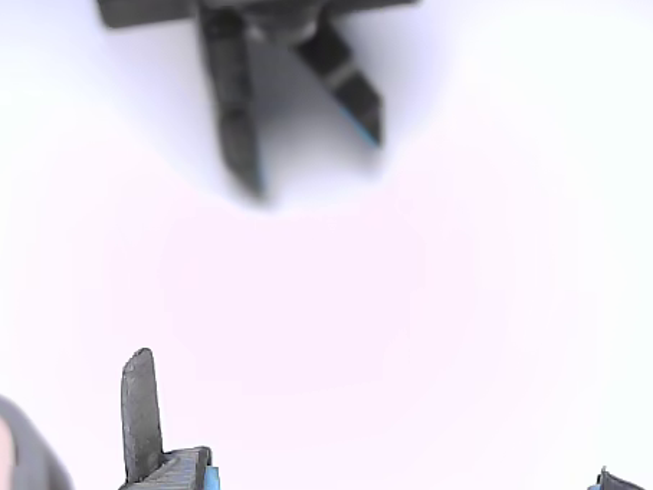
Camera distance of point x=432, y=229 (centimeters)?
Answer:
46.9 centimeters
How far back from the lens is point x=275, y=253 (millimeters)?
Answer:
465 millimeters
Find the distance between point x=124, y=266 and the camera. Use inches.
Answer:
18.2 inches
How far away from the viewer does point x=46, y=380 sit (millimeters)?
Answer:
430 millimeters
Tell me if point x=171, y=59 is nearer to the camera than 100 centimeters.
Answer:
yes
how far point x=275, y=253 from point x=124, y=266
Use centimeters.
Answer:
7.2 centimeters
